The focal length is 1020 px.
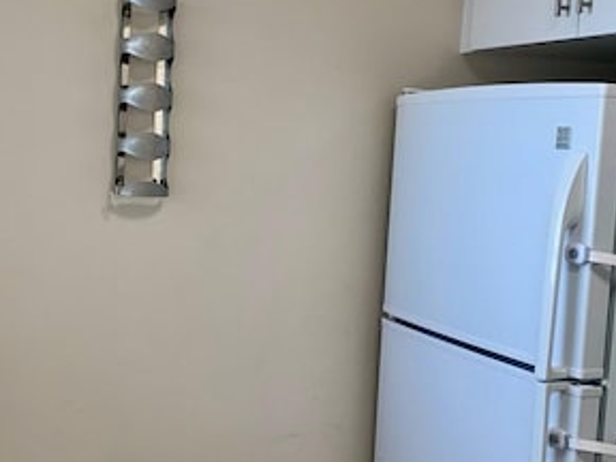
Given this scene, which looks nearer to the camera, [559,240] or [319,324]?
[559,240]

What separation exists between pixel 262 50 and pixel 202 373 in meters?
0.79

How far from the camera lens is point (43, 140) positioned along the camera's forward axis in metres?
2.25

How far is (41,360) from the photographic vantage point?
7.51 ft

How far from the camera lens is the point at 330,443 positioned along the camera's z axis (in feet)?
8.52

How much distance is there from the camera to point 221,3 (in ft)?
7.86

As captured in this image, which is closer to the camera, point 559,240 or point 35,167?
point 559,240

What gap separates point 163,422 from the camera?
95.2 inches

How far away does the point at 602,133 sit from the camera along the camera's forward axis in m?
1.86

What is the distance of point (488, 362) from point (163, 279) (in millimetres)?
774

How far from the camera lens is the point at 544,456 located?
194 cm

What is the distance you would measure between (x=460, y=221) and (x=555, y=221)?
0.35m

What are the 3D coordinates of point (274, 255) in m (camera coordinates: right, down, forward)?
(-0.08, 0.06, 2.50)

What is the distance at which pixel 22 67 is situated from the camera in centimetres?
221

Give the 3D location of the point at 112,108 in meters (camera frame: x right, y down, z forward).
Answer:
(-0.44, -0.28, 2.30)

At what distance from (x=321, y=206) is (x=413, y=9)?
54 cm

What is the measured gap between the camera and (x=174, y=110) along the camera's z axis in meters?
2.37

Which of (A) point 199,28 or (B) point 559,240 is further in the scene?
(A) point 199,28

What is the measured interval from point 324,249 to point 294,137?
0.94 ft

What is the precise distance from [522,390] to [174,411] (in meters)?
0.85

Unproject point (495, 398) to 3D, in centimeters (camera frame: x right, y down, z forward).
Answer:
(38, 34, 209)
